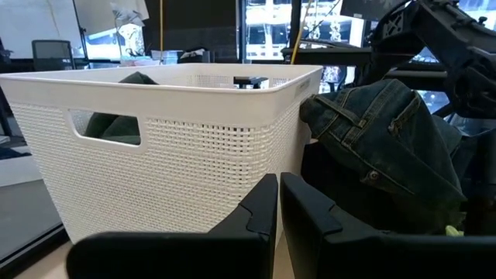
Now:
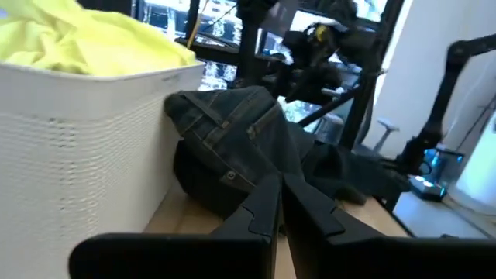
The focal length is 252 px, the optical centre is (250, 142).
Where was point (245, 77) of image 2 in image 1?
[360, 75]
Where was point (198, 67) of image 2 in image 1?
[318, 71]
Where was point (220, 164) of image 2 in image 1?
[361, 164]
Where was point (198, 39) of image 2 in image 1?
[301, 46]
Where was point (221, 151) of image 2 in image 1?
[361, 151]
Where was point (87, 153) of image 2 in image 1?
[258, 156]
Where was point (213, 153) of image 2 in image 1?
[353, 153]
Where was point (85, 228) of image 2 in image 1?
hidden
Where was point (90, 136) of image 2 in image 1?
[261, 141]
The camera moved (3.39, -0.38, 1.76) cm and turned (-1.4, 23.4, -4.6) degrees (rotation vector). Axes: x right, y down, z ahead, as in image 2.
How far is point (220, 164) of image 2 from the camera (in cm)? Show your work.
Match in image 1: (361, 164)
Lens distortion: small
Corrected for the turn = (361, 164) rotated by (1.4, -23.4, 4.6) degrees = (250, 160)
Shift in x = 250 - 220 = 30 px
Pixels from centre = 250 - 250 = 0 px
Depth = (focal length * move right - pixels from centre * move ahead) / shift = (252 * 3.39 - 0 * 1.76) / 30 = (854.28 - 0) / 30 = 854.28 / 30 = 28.5 cm
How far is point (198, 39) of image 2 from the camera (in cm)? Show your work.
Match in image 1: (301, 46)
Lens distortion: small
Corrected for the turn = (301, 46) rotated by (1.4, -23.4, 4.6) degrees = (205, 40)
Shift in x = 205 - 198 = 7 px, too small to triangulate
Depth by eye: about 114.8 cm
